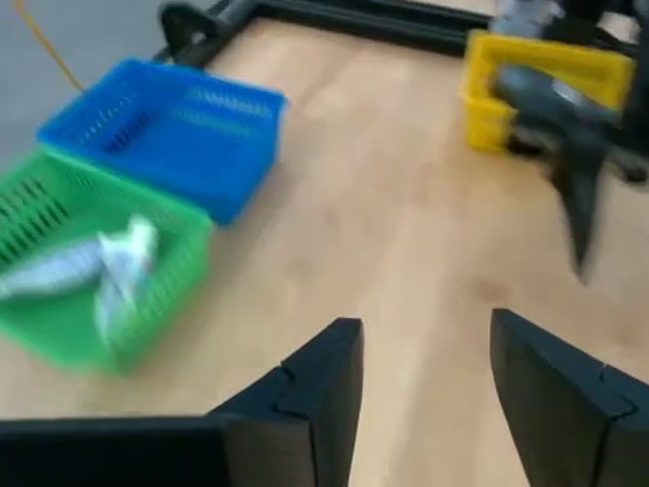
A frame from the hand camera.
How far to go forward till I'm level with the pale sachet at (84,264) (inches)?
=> Approximately 6.8in.
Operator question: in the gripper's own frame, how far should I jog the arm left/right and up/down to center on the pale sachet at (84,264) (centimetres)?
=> Go 21.1cm to the left and 5.4cm down.
